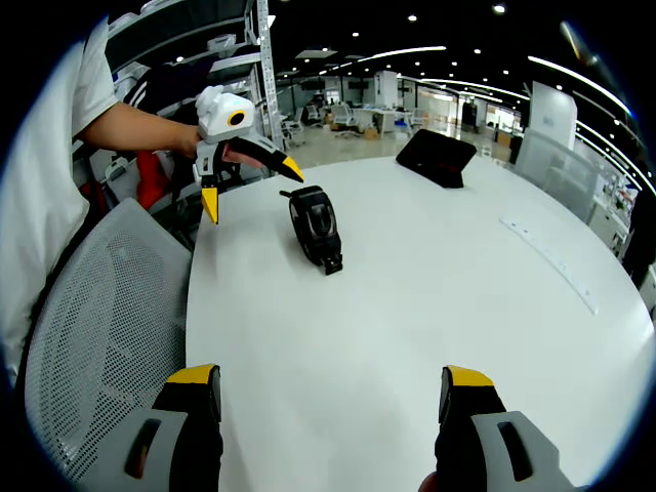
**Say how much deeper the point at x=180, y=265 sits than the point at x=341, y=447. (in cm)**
17.5 centimetres

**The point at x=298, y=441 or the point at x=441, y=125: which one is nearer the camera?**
the point at x=298, y=441

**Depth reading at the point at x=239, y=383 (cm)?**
16.8 centimetres

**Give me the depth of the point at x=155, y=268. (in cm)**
24.2 centimetres

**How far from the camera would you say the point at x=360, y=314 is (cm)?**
22.3 centimetres

